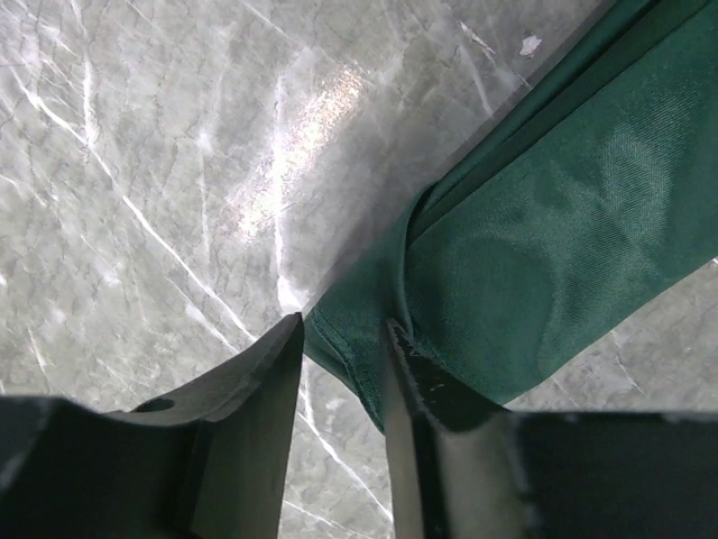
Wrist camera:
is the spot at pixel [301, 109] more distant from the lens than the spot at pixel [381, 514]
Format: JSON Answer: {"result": false}
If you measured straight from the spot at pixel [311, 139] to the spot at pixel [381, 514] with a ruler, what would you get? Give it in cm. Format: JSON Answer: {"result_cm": 18.9}
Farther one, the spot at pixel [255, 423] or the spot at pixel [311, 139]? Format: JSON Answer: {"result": "spot at pixel [311, 139]"}
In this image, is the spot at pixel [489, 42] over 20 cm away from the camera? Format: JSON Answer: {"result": false}
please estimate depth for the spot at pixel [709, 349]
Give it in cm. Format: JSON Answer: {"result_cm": 16.7}
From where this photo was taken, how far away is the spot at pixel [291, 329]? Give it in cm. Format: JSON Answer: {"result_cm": 12.5}
